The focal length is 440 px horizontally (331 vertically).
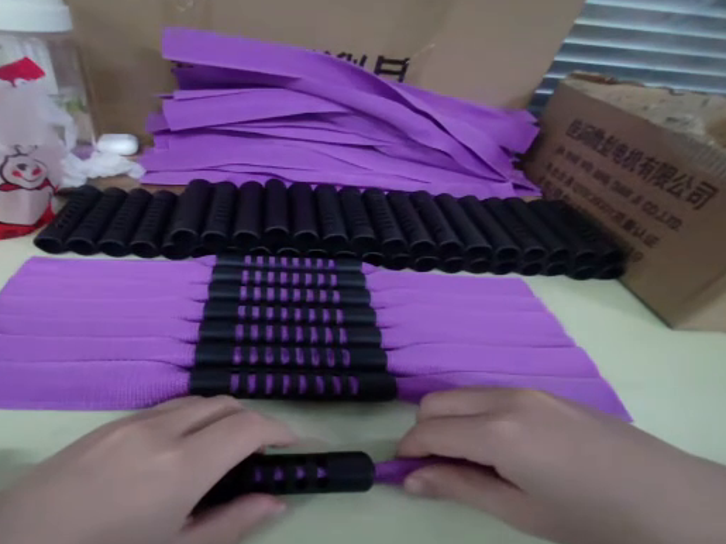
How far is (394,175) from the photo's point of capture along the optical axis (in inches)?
20.31

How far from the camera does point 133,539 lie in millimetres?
132

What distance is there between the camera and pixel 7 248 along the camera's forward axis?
31.4cm

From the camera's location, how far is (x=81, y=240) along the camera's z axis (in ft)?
1.037

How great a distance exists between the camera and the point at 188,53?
39.3cm

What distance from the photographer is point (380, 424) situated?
241mm

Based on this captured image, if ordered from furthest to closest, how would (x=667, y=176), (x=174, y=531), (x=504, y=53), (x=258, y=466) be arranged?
(x=504, y=53) → (x=667, y=176) → (x=258, y=466) → (x=174, y=531)

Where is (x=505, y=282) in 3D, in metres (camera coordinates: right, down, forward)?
(0.116, 0.013, 0.393)

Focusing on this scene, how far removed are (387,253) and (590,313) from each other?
0.588 ft

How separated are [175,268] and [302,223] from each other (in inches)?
4.38

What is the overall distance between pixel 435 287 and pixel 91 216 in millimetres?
294

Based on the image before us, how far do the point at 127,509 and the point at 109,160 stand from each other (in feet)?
1.357

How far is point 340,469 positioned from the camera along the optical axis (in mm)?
197

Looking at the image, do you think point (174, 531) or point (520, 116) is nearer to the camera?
point (174, 531)

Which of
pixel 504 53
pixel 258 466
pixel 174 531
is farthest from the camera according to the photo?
pixel 504 53

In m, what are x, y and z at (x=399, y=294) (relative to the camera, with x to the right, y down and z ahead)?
(0.024, 0.022, 0.331)

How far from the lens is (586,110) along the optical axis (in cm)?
50.4

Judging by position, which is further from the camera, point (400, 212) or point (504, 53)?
point (504, 53)

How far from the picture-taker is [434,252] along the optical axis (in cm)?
37.4

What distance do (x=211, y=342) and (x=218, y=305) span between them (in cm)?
4.0

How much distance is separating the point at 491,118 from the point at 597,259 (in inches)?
9.76

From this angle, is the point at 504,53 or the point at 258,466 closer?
the point at 258,466

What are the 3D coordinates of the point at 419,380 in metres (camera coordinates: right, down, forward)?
(0.032, 0.086, 0.266)
